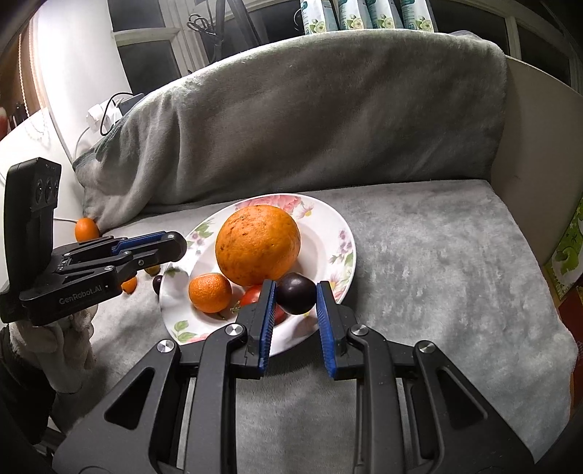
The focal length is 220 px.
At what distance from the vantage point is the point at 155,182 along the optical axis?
0.308 m

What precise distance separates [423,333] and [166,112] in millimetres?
364

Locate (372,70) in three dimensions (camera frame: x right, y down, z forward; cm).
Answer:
(8.1, -16.4, 17.8)

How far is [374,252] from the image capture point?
0.625 ft

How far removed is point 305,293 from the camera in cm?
11.8

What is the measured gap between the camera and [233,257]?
0.514 feet

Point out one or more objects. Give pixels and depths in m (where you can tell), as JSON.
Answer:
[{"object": "dark plum", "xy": [157, 283]}, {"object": "small mandarin", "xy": [209, 292], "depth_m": 0.162}, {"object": "red tomato", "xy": [251, 296]}, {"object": "small orange fruit", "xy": [129, 284]}, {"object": "floral white plate", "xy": [328, 218], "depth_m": 0.201}]

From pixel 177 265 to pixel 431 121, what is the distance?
0.316m

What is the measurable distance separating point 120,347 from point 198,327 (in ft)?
0.410

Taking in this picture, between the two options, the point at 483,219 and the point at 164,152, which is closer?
the point at 483,219

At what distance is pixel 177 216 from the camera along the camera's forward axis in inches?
13.17

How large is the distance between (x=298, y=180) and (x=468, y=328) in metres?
0.253

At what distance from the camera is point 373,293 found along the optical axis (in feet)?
0.531

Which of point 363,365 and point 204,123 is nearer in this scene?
point 363,365

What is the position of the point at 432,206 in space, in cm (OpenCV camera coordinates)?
(15.3, -2.6, 21.1)

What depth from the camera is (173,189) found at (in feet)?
1.057

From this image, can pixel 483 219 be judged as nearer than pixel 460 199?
Yes

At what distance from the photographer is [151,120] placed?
253 mm
